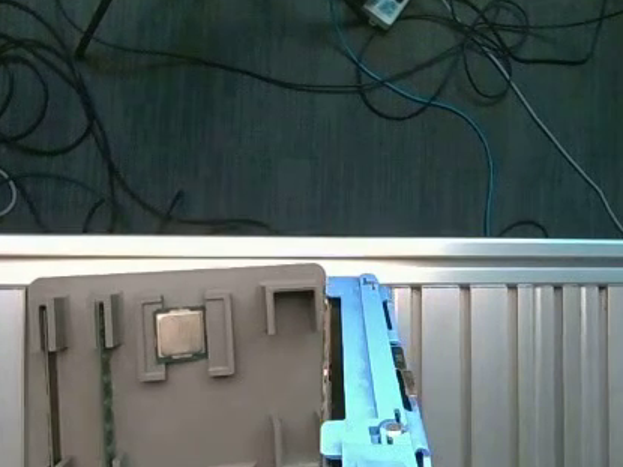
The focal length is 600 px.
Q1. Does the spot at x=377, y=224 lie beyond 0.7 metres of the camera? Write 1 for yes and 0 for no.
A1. 1

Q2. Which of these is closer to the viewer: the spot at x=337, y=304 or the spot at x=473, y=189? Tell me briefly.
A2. The spot at x=337, y=304, I think.

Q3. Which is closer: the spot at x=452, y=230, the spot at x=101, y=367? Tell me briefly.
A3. The spot at x=101, y=367, I think.

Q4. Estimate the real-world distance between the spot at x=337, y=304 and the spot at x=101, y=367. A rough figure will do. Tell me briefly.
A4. About 0.3 metres, straight-line.

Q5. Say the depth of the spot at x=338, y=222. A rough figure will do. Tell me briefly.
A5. Approximately 1.3 metres.

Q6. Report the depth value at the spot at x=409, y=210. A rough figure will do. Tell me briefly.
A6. About 1.3 metres.

